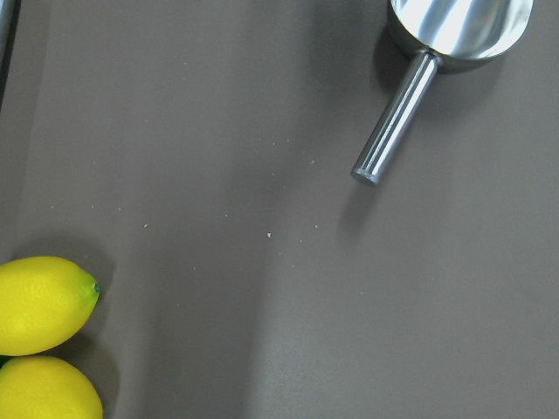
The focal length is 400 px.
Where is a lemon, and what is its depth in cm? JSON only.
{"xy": [49, 296], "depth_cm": 27.1}
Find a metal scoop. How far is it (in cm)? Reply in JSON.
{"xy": [449, 35], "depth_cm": 27.9}
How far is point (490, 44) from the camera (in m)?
0.270
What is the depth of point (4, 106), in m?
0.326
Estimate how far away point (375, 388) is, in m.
0.308
